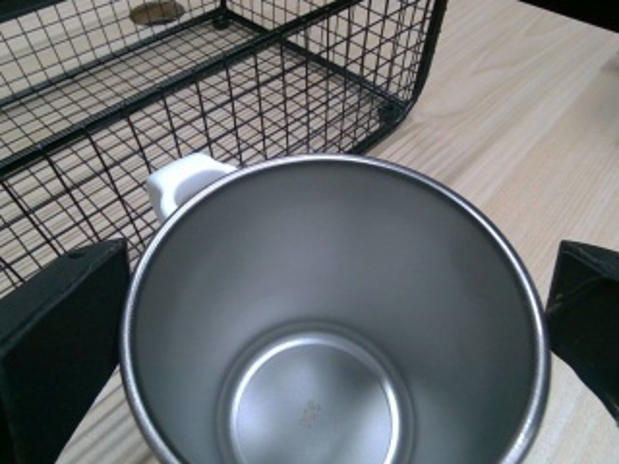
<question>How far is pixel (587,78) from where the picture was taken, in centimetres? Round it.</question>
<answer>32 centimetres from the camera.</answer>
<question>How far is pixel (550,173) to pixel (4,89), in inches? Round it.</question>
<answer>15 inches</answer>
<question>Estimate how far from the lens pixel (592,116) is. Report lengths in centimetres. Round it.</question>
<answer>Around 29 centimetres.</answer>
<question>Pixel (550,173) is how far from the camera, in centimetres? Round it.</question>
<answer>The depth is 26 centimetres.</answer>
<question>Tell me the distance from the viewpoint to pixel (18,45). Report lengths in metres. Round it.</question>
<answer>0.34 metres.</answer>
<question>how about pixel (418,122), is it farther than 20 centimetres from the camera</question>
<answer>yes</answer>
